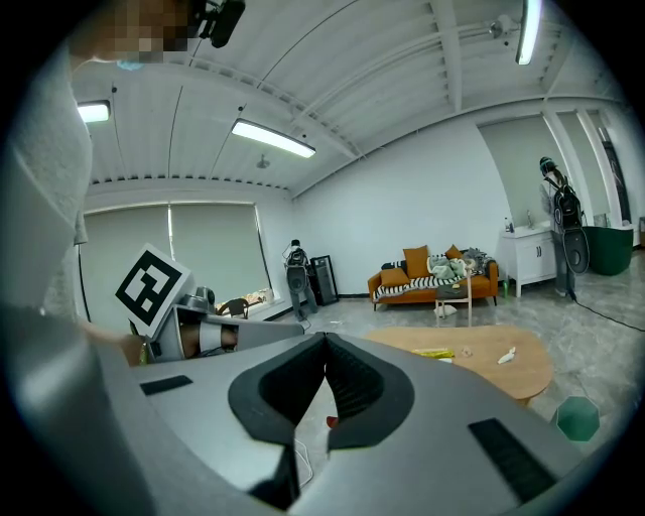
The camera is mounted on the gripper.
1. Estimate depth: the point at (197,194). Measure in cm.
210.0 centimeters.
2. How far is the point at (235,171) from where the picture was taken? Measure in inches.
91.3 inches.
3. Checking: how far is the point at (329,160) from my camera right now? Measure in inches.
109.2 inches.
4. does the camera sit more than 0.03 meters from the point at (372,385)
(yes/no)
Yes.
